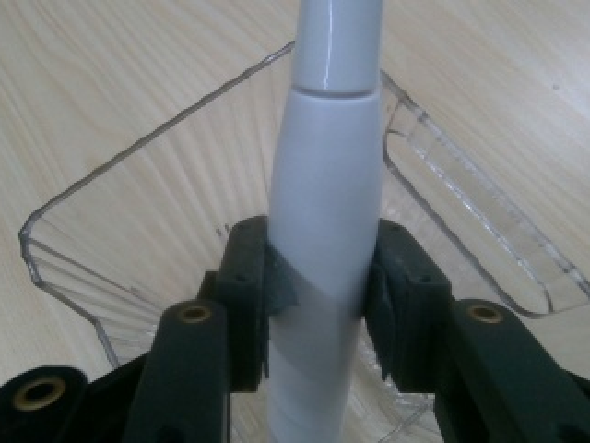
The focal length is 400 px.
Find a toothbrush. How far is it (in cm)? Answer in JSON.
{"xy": [325, 189], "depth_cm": 8.0}
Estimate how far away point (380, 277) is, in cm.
8.7
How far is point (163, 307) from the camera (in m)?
0.187
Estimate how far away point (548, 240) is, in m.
0.197
